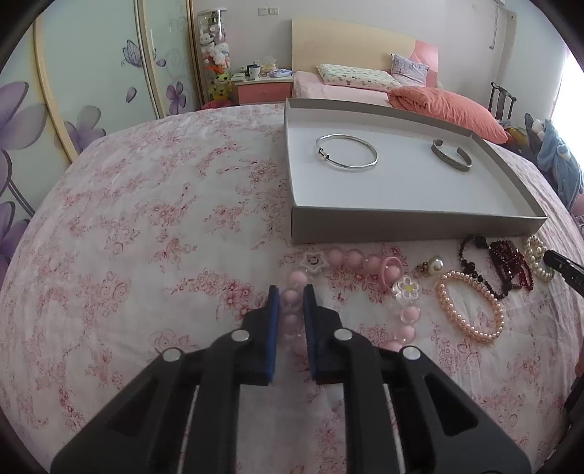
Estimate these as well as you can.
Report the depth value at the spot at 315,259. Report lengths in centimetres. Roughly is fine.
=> Looks like 14 centimetres.
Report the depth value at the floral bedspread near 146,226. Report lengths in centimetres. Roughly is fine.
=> Looks like 16 centimetres.
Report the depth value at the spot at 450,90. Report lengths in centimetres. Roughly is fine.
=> Looks like 166 centimetres.
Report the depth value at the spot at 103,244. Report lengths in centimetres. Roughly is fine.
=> Looks like 15 centimetres.
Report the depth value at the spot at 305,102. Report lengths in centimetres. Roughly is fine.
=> Looks like 25 centimetres.
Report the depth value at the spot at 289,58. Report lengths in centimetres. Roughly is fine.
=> Looks like 154 centimetres.
